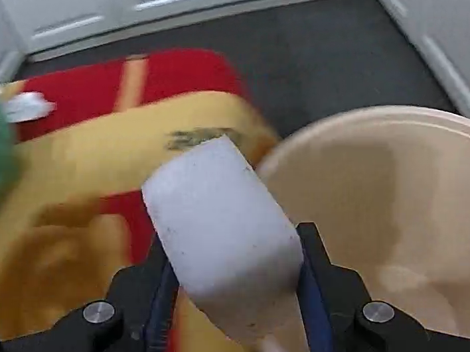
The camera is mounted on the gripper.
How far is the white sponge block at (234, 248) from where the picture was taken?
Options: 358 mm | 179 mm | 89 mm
89 mm
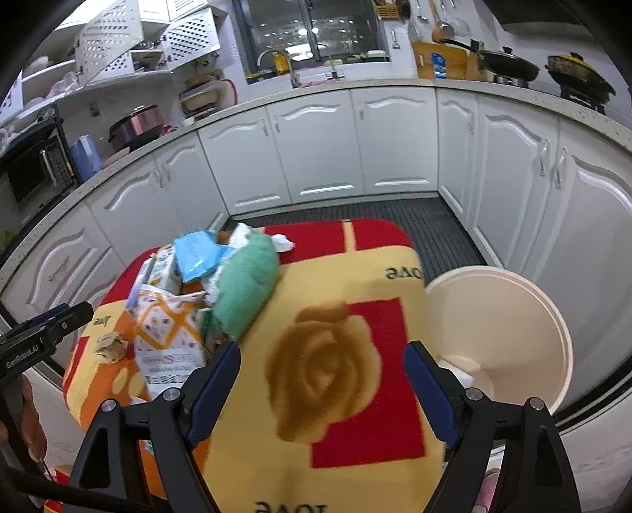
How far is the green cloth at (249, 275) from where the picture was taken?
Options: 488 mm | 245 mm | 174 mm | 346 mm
245 mm
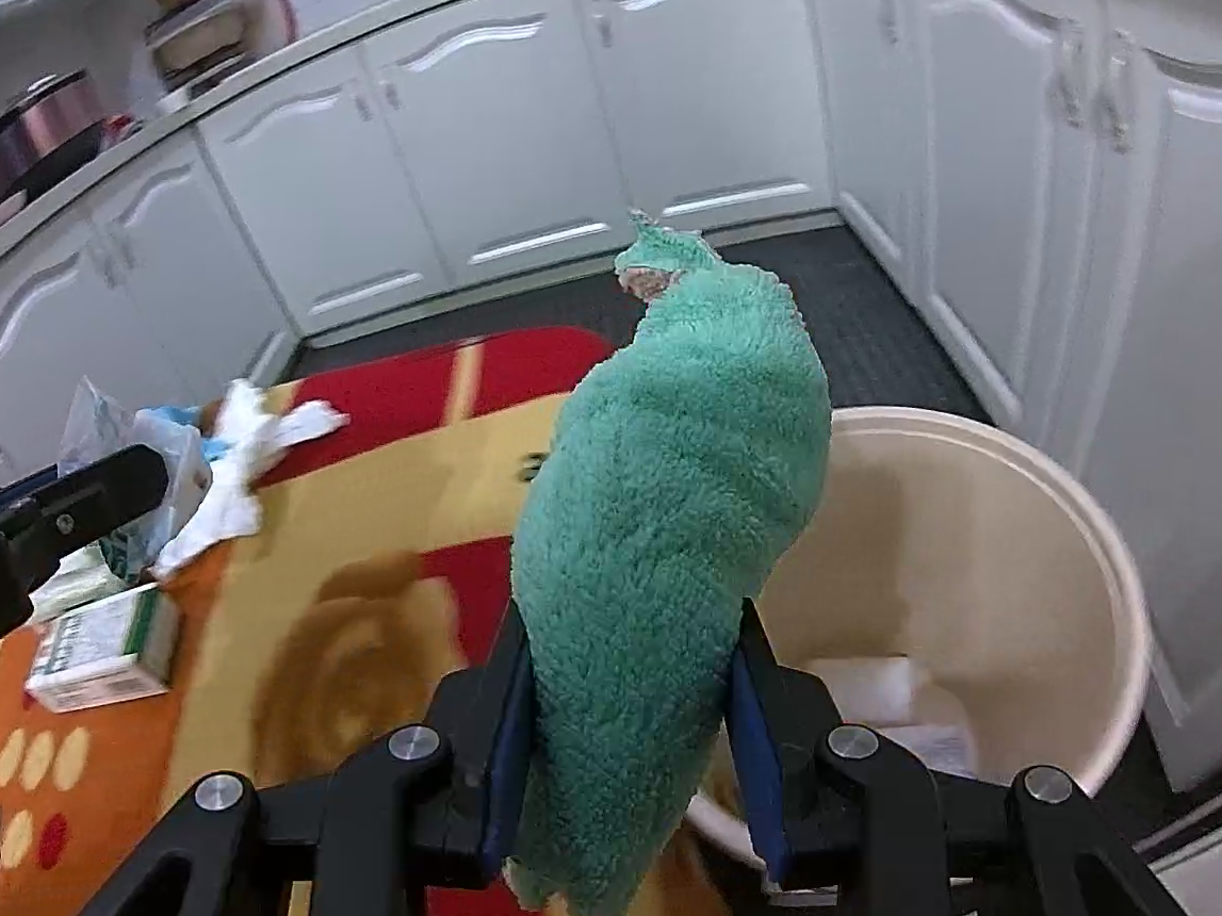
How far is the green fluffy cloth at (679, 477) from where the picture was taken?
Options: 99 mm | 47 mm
99 mm
